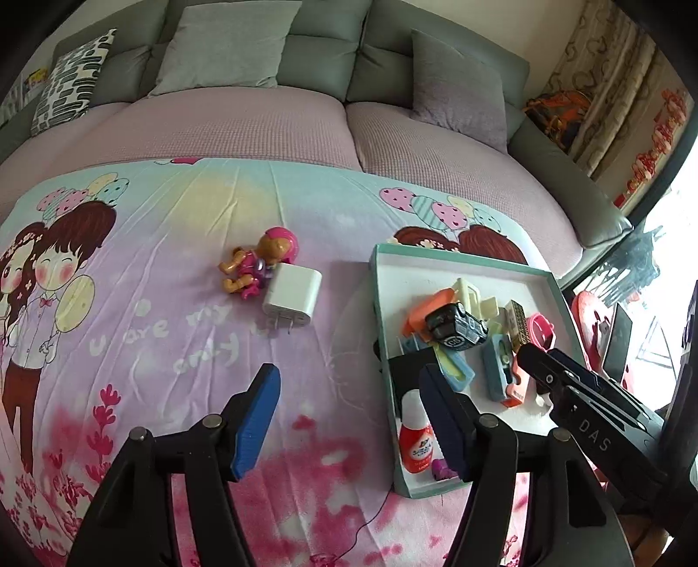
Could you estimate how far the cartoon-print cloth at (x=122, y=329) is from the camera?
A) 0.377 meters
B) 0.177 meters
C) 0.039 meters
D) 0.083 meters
B)
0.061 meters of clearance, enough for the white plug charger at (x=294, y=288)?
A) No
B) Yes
B)
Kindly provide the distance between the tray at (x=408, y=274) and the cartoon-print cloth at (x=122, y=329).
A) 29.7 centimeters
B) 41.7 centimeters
A)
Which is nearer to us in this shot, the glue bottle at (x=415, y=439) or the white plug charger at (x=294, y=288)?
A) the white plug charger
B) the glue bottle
B)
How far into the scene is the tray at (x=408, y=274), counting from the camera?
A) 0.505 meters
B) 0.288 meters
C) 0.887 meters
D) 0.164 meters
B)
